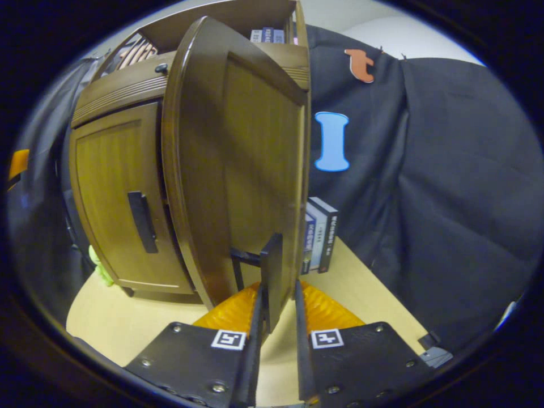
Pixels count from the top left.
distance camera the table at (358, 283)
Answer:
0.514 m
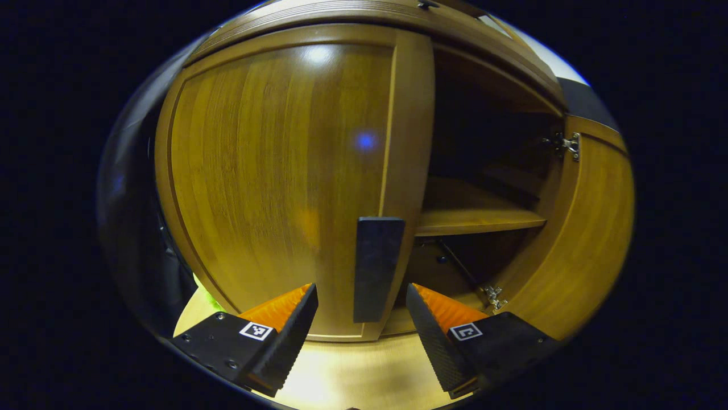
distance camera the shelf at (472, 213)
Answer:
0.193 m
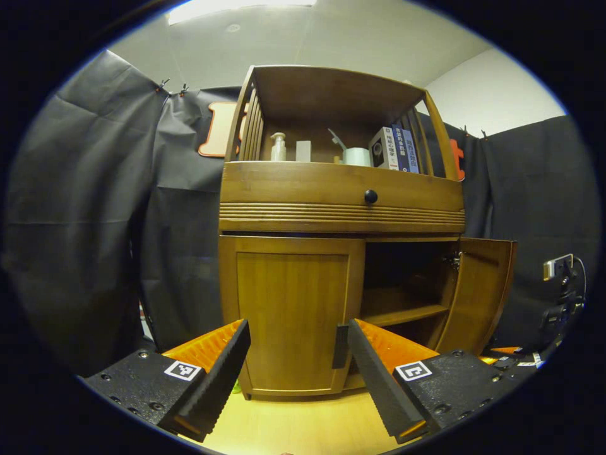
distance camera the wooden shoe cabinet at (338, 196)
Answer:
0.362 m
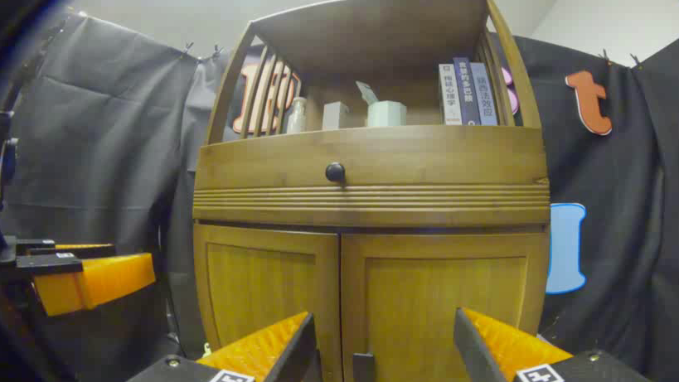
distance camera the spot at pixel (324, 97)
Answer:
0.781 m
